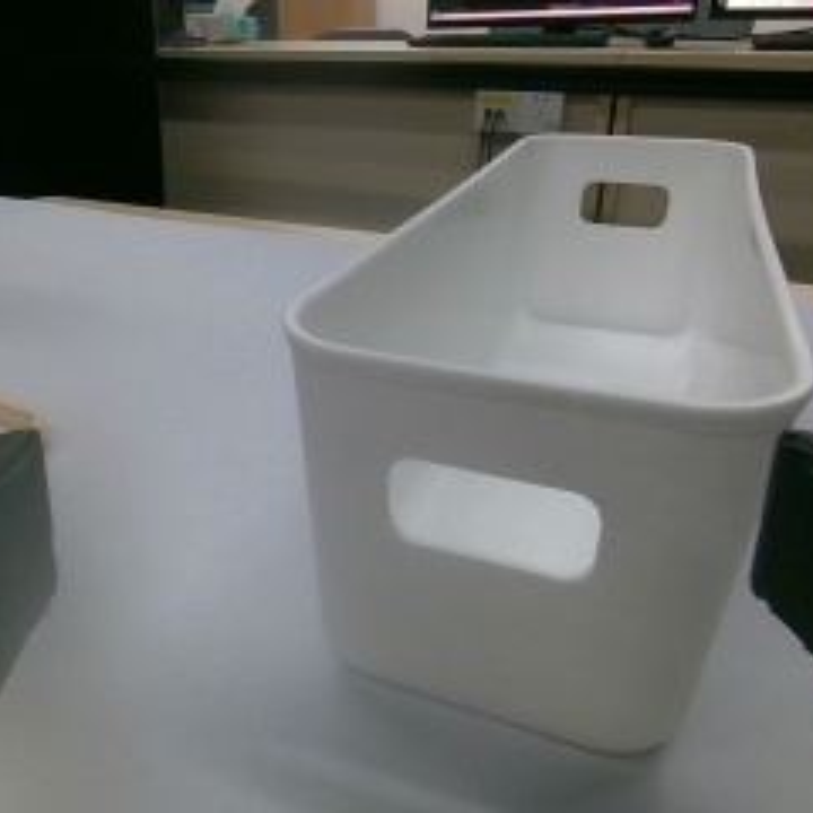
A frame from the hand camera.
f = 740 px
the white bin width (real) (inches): 3.6
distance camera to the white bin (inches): 5.8
